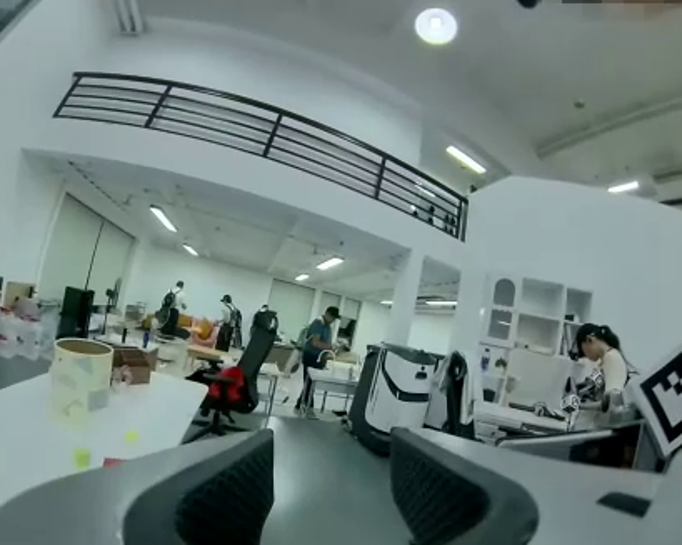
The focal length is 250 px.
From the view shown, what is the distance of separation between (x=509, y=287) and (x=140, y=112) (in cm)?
451.5

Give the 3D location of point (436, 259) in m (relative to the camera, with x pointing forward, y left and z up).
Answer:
(3.419, -1.319, 0.205)

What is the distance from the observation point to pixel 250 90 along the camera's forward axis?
306.7 cm

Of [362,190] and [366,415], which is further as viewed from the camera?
[362,190]

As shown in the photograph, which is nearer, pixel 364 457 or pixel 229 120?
pixel 364 457

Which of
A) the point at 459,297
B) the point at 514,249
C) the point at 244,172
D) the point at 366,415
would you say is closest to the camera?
the point at 366,415

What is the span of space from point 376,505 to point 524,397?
59.89 inches

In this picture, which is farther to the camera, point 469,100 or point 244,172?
point 469,100

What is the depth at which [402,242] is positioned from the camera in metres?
3.247

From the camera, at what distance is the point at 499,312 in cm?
198.6

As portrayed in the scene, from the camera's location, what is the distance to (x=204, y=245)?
19.431 ft

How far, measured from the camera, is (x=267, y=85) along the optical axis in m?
3.163

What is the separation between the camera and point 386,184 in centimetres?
357.9

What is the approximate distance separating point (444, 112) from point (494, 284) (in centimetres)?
347.1

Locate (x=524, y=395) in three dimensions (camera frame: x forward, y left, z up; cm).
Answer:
(172.4, -159.5, -100.5)

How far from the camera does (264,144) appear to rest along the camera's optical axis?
9.766 ft

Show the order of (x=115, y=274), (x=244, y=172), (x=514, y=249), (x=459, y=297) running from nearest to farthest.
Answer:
(x=244, y=172) → (x=514, y=249) → (x=459, y=297) → (x=115, y=274)

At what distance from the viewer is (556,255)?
103.08 inches

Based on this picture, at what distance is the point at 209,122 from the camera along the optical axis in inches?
109.20

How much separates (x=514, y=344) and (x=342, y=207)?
90.58 inches

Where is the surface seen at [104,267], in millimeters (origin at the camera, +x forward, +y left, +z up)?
(4457, 5335, 306)

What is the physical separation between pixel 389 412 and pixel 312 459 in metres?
0.839

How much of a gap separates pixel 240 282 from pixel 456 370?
5.955 m
